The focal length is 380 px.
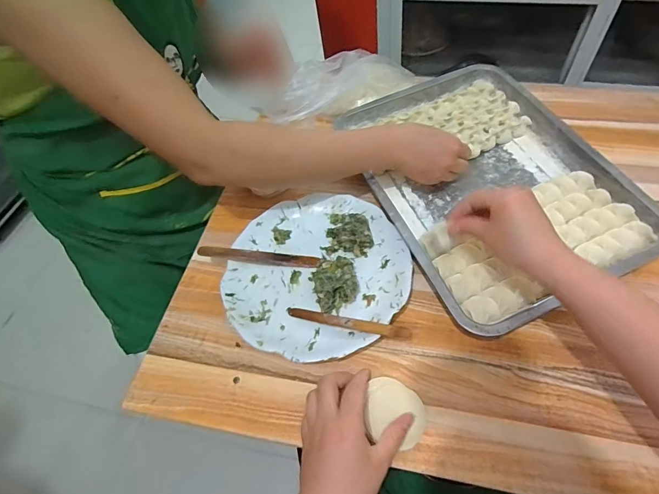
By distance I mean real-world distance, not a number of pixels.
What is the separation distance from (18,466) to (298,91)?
4.314ft

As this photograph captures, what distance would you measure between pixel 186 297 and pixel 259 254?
10.4cm

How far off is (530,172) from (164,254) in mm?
566

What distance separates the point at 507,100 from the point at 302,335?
46.9cm

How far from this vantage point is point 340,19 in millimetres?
857

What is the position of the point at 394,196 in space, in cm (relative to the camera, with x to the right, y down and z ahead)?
(9.1, -7.1, 51.9)

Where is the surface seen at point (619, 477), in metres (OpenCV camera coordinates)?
(0.262, 0.208, 0.321)

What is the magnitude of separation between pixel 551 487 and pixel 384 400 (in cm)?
16.6

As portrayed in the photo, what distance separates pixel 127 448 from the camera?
1055 mm

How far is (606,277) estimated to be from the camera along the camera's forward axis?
0.297 m

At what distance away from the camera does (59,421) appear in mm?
1232

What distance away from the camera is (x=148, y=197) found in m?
0.601

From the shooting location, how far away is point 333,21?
865 millimetres

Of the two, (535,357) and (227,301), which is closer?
(535,357)

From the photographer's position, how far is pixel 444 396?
0.378m

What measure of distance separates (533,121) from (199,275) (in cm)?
52.0

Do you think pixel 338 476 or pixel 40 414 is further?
pixel 40 414

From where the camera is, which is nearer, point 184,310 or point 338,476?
point 338,476

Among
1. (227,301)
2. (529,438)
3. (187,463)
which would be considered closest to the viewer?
(529,438)

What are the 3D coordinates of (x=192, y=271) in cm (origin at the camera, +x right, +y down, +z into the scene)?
(-17.5, 3.1, 50.3)

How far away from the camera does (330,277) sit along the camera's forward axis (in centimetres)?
42.5

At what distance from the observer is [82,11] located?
342mm

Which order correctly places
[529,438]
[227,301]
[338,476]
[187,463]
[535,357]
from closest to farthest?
[338,476] < [529,438] < [535,357] < [227,301] < [187,463]
